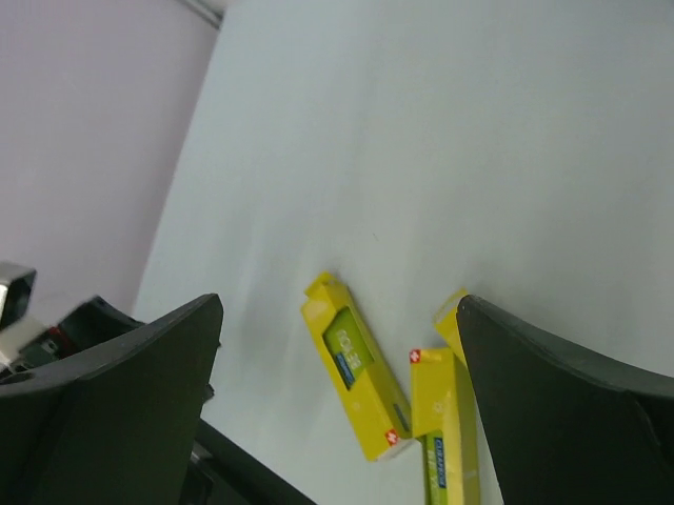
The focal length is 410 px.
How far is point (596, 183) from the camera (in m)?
0.287
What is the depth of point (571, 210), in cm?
29.3
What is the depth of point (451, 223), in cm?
35.6
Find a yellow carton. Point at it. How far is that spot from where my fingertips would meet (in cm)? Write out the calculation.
Where the fingertips would meet: pixel (338, 301), depth: about 14.9 cm
Yellow carton: pixel (375, 404), depth: about 32.5 cm
Ahead = object depth - fingertip depth = 32.5 - 14.9 = 17.6 cm
Right of the fingertips: about 2.8 cm
Down from the fingertips: about 10.2 cm
Total distance = sqrt(ahead^2 + right^2 + down^2) = sqrt(17.6^2 + 2.8^2 + 10.2^2) = 20.5 cm
